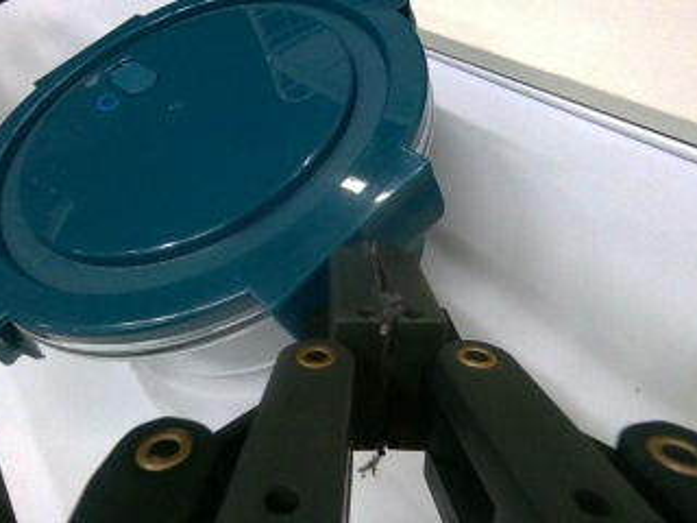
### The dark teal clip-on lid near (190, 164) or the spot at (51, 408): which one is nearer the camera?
The dark teal clip-on lid near (190, 164)

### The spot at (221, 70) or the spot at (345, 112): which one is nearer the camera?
The spot at (345, 112)

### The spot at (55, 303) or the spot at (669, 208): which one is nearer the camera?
The spot at (55, 303)

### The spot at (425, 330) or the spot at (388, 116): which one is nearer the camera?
The spot at (425, 330)

